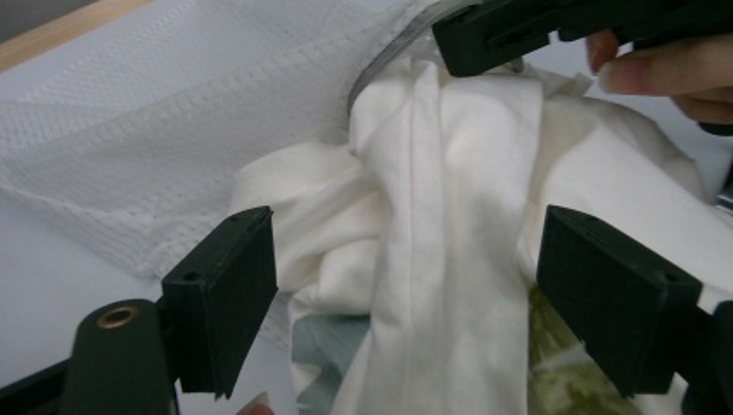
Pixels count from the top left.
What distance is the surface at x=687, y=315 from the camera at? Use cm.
Approximately 6.4cm.

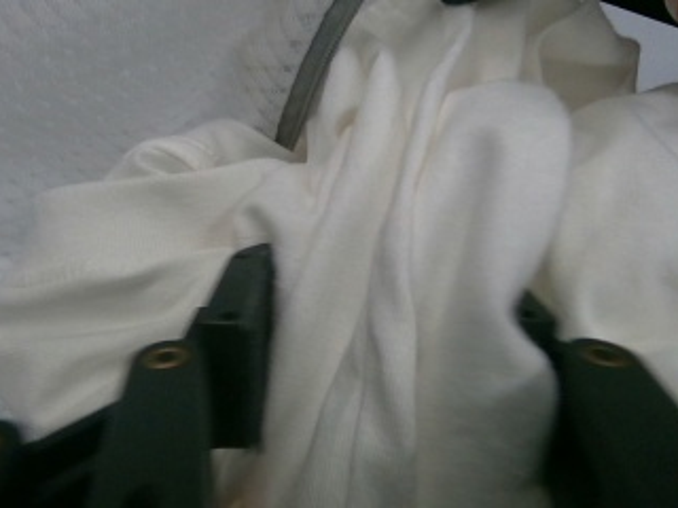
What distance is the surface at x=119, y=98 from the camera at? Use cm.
Approximately 20.8cm.

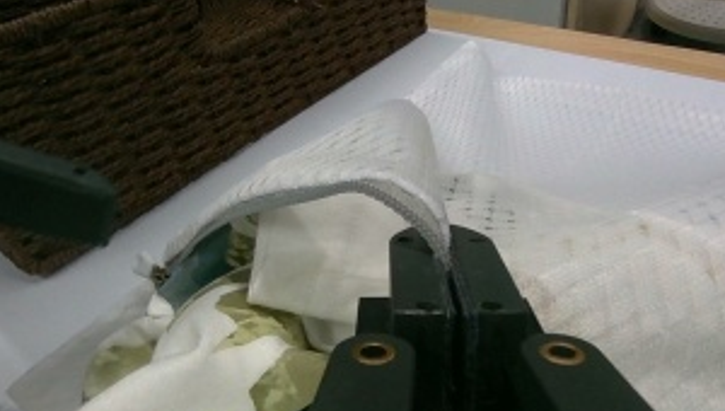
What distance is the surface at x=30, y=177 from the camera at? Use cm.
Approximately 14.4cm.

